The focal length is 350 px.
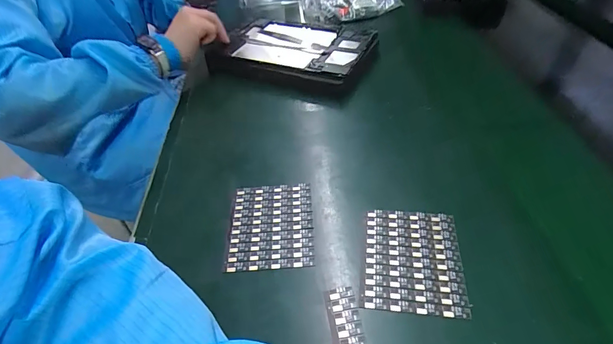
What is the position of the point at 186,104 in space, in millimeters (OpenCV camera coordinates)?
(-177, -99, 515)

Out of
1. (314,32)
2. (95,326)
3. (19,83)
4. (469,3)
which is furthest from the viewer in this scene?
(469,3)

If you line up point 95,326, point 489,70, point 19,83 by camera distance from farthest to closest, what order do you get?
point 489,70
point 19,83
point 95,326

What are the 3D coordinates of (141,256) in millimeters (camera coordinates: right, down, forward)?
(-119, 61, 252)

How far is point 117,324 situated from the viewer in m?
0.215

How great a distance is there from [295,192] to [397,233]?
0.110 m

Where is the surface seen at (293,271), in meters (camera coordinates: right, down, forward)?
(-0.012, 0.087, 0.306)

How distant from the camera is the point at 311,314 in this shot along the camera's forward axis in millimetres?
278

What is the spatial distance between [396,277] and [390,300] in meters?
0.021

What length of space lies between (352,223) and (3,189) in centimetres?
27.0

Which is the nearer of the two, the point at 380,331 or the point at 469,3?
the point at 380,331

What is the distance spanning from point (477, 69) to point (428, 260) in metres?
0.581

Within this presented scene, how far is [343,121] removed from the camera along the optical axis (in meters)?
0.454

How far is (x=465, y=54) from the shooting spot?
0.715m

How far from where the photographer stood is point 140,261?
0.250m

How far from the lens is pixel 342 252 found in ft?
1.030

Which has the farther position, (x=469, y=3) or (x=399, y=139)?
(x=469, y=3)

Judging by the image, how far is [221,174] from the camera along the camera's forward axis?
410mm

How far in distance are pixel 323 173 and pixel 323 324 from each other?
0.156m

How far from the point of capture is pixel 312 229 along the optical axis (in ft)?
1.086

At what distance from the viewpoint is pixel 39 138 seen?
40.0 cm

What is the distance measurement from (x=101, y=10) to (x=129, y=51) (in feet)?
0.585

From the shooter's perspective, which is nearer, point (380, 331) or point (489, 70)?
point (380, 331)
